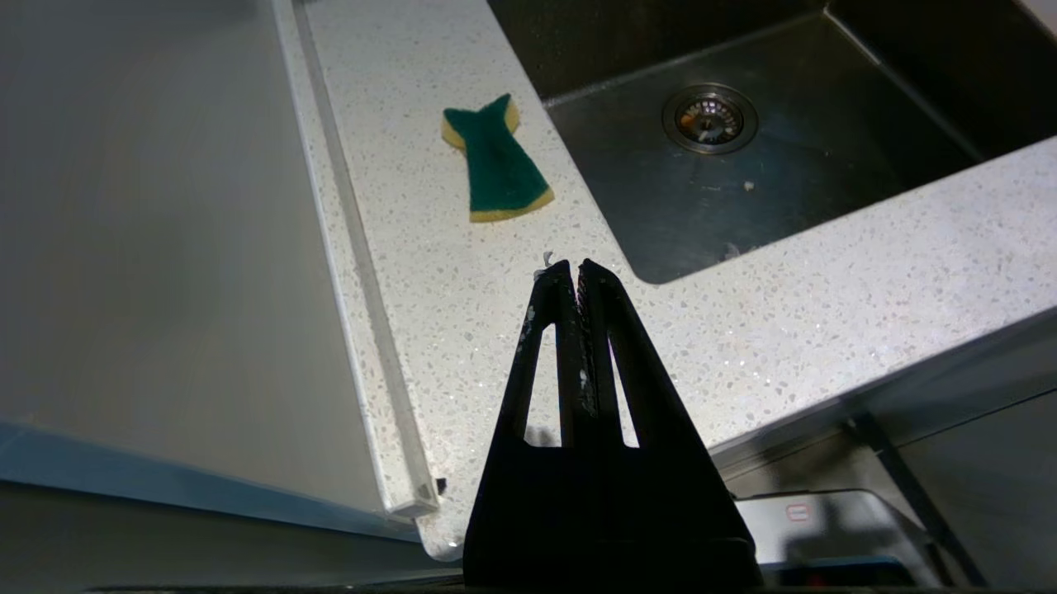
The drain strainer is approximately 11.2 cm in width.
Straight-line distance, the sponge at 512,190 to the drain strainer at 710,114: 44.0 cm.
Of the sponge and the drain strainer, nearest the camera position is the sponge.
